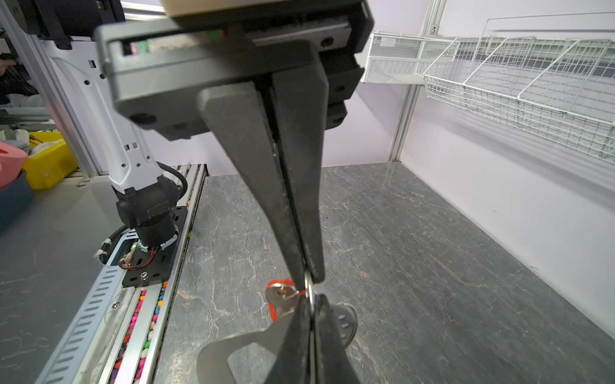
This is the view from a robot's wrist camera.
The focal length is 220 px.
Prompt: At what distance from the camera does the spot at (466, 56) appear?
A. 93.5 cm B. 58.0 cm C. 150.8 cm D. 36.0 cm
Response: B

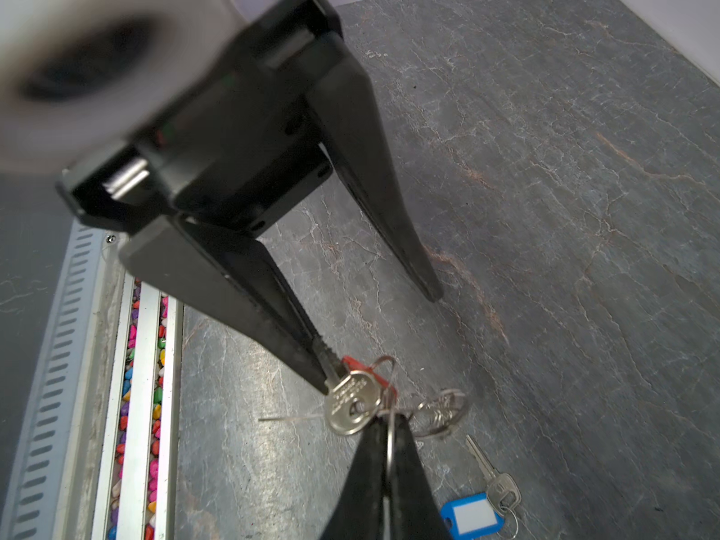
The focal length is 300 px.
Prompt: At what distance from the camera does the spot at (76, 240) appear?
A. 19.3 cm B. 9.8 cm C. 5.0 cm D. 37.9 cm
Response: D

